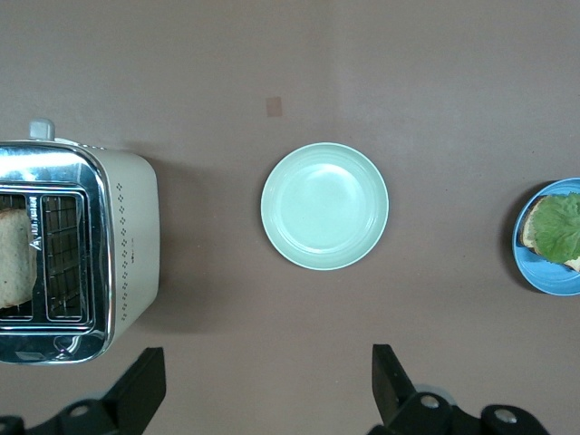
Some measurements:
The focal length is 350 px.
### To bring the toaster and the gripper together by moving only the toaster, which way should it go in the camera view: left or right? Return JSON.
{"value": "right"}

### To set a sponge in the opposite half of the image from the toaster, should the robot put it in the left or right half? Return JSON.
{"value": "right"}

